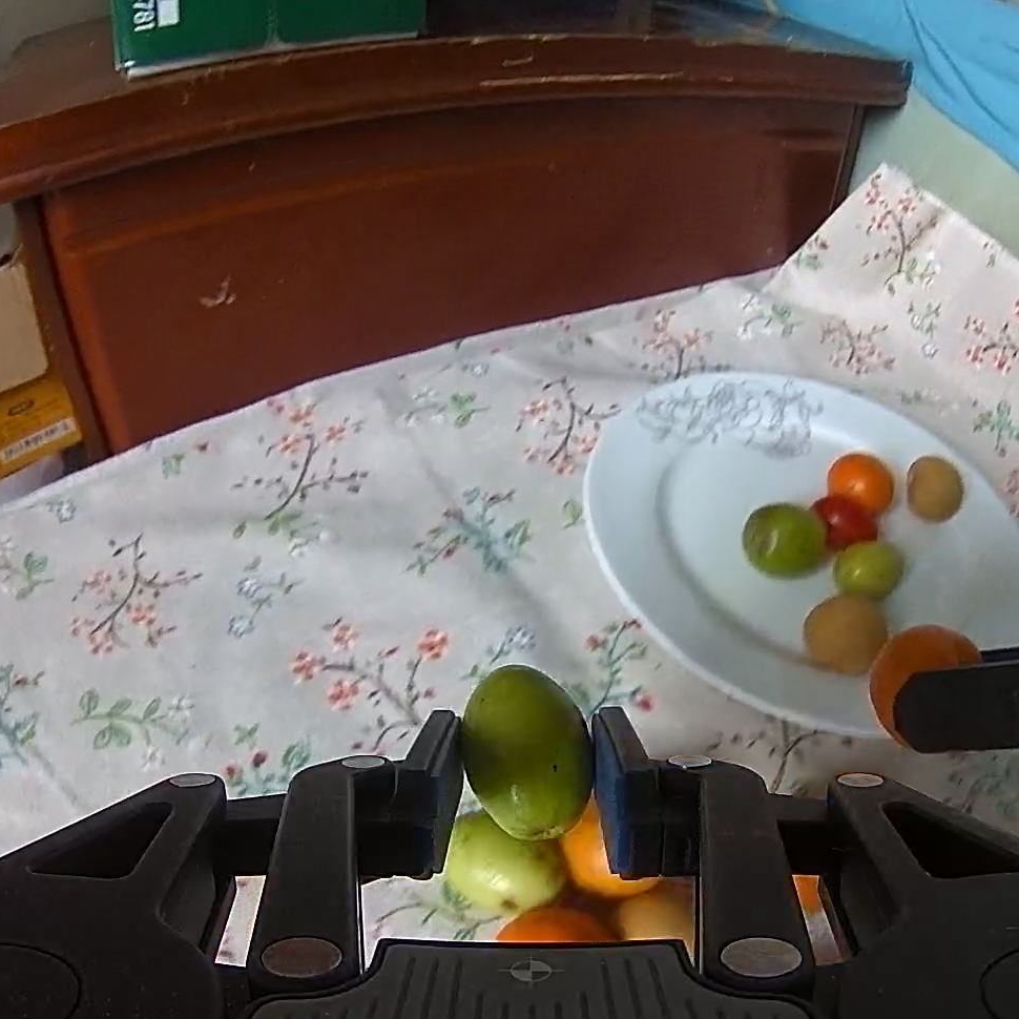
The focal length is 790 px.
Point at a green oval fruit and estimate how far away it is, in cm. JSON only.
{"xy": [528, 765], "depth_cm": 14.2}
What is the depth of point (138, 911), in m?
0.06
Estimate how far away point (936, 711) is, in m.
0.15
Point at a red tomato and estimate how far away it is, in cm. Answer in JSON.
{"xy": [849, 522], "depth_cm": 29.7}
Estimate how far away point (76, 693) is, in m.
0.24
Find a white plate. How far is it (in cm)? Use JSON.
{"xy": [715, 446], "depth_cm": 34.6}
